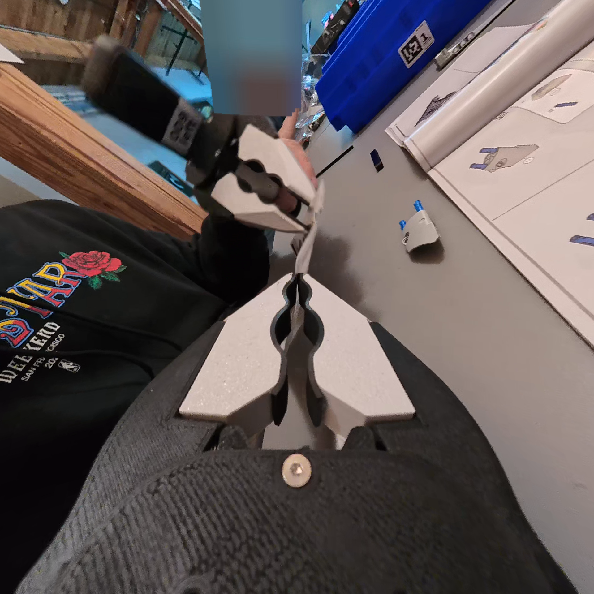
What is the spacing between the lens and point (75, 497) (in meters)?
0.187

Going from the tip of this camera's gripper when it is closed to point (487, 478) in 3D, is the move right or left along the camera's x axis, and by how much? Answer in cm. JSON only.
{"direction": "right", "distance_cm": 4.0}

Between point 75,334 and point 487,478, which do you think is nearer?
point 487,478

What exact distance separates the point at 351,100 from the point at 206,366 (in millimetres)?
492

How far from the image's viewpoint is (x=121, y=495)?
4.9 cm

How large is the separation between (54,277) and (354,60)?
49.0 cm

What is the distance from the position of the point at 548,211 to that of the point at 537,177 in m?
0.029

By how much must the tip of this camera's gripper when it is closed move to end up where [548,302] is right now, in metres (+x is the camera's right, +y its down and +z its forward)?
(0.107, 0.017, -0.047)

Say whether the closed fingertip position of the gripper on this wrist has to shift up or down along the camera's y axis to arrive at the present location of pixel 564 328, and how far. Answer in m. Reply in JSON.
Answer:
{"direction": "down", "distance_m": 0.027}

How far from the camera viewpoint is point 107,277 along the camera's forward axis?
0.303m

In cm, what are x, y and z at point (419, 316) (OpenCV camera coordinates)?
(7.3, 1.2, 15.0)

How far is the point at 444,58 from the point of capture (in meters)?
0.314

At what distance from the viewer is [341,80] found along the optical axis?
15.28 inches

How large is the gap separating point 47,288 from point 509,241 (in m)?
0.395

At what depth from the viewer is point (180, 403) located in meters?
0.066

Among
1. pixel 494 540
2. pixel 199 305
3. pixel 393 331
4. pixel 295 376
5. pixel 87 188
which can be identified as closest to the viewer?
pixel 494 540

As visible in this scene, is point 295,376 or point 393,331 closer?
point 393,331

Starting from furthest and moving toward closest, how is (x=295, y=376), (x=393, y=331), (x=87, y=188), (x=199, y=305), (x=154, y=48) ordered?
(x=154, y=48), (x=87, y=188), (x=199, y=305), (x=295, y=376), (x=393, y=331)

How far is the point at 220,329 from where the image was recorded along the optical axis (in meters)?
0.091

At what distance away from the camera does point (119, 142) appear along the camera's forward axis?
3835mm

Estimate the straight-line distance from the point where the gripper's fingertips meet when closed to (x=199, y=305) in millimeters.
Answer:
252

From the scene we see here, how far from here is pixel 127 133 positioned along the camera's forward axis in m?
3.988

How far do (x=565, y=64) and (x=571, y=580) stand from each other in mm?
265

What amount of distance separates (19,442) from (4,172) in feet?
11.458

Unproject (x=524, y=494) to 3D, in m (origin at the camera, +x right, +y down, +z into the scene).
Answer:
(0.076, 0.066, 0.083)

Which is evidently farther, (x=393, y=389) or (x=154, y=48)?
(x=154, y=48)

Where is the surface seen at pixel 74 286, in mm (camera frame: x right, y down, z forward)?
(-246, -11, 276)
